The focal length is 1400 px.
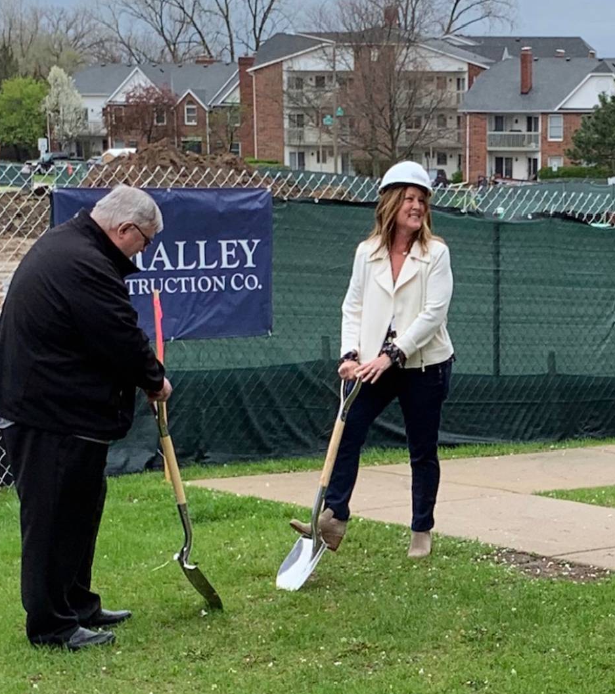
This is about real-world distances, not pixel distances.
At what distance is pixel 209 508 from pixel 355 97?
56.7m

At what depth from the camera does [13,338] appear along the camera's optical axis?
17.3 ft

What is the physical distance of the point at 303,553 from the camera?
6.12m

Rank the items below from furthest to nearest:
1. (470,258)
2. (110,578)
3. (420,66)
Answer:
(420,66) > (470,258) > (110,578)

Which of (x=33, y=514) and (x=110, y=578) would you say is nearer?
(x=33, y=514)

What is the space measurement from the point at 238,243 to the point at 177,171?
4472 mm

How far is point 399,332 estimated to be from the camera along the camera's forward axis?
622cm

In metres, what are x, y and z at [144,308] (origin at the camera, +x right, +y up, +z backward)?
(-0.99, 0.23, -8.58)

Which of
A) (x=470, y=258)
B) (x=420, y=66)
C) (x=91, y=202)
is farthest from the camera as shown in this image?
(x=420, y=66)

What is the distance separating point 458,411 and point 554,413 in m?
0.80

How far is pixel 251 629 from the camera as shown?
18.0ft

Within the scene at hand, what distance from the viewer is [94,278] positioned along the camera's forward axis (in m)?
5.21

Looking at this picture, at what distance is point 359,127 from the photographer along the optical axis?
2495 inches

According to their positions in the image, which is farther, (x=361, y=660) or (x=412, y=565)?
(x=412, y=565)

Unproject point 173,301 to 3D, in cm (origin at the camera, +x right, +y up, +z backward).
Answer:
(-82, 28, -868)

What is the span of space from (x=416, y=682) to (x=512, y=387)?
5.46m

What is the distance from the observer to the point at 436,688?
4.76 meters

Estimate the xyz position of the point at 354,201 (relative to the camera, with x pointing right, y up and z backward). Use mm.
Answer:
(320, 994, -9552)

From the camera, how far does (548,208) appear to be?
68.1 feet

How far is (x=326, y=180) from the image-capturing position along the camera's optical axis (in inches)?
624

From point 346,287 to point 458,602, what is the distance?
13.3 ft

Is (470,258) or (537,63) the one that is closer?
(470,258)

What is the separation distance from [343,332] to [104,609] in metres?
1.61
